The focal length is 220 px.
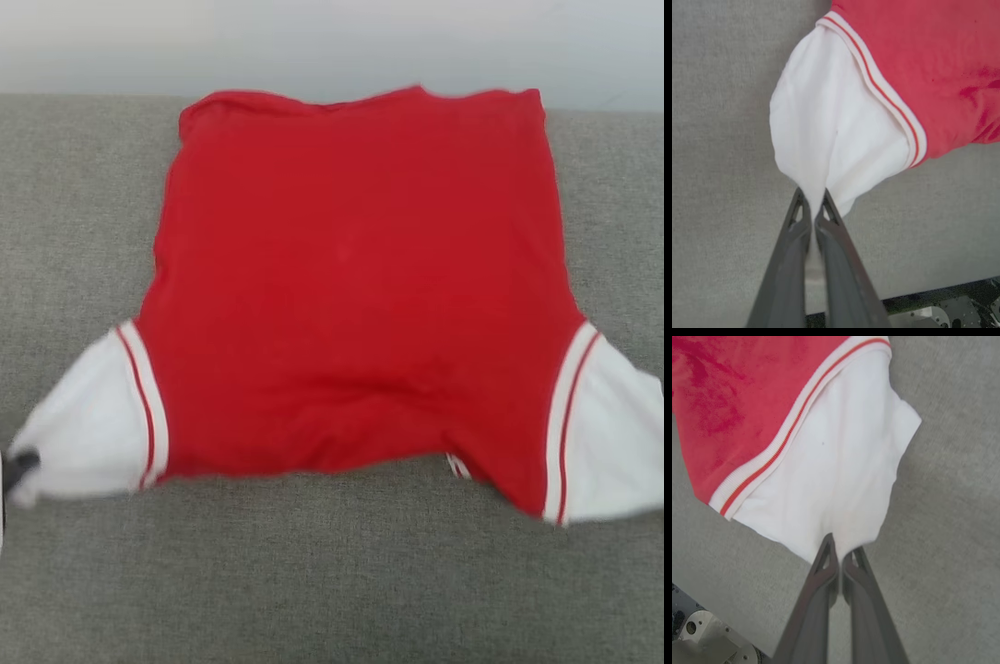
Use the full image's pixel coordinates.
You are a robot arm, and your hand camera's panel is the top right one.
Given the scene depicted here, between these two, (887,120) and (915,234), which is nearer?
(887,120)

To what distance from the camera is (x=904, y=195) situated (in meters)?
0.225

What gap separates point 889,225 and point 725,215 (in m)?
0.153

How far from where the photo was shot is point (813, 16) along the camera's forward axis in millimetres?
194

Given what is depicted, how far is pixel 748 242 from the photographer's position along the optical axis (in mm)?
195

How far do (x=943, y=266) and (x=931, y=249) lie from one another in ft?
0.080

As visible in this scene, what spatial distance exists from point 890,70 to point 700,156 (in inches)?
6.90

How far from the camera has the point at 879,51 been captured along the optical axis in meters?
0.186

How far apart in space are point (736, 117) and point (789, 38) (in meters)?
0.083

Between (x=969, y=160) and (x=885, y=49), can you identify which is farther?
(x=969, y=160)

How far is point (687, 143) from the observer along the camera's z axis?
17.7cm

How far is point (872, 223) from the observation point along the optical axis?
0.221 metres

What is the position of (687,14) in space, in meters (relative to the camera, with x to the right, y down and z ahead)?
(-0.123, -0.126, 0.169)

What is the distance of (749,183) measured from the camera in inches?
7.60

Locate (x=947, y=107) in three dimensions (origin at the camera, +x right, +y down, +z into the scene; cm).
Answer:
(9.6, -4.9, 20.2)

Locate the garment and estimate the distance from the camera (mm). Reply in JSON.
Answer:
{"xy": [932, 72], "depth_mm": 203}

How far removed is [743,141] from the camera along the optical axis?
0.620 ft
